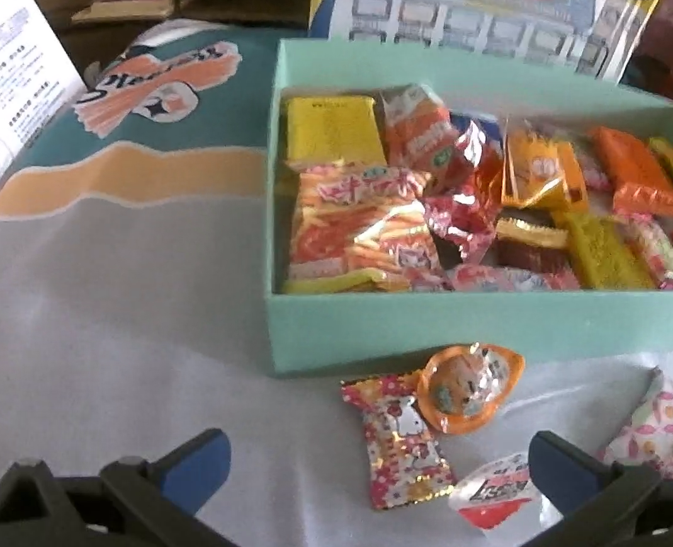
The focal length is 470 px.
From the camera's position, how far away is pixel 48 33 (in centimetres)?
36.1

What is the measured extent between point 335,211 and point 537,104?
0.258 metres

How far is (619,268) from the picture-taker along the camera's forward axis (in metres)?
0.243

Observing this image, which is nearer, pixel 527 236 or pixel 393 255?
pixel 393 255

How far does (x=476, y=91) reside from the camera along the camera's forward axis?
36.4 centimetres

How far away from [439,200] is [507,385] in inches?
3.93

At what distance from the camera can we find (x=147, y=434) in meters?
0.187

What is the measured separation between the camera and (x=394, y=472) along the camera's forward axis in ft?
0.583

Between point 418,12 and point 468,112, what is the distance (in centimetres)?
11.1

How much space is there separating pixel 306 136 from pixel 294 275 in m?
0.121

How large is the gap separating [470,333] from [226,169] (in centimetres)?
19.6

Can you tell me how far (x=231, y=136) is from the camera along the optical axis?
1.087 feet

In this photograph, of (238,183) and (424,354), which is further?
(238,183)

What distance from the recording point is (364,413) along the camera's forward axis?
196mm

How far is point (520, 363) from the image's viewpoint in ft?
0.653

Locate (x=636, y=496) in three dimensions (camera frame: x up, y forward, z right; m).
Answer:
(-0.041, 0.068, 0.057)

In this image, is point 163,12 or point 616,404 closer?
point 616,404

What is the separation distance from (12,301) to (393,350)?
21.7 centimetres

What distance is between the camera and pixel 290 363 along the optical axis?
0.201 m

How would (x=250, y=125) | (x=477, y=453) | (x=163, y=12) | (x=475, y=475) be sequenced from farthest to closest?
1. (x=163, y=12)
2. (x=250, y=125)
3. (x=477, y=453)
4. (x=475, y=475)

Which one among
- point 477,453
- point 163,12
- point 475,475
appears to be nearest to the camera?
point 475,475

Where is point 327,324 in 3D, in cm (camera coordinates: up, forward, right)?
(-2.0, 18.1, -0.3)

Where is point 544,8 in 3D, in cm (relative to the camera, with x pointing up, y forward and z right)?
(25.2, 35.4, 18.4)
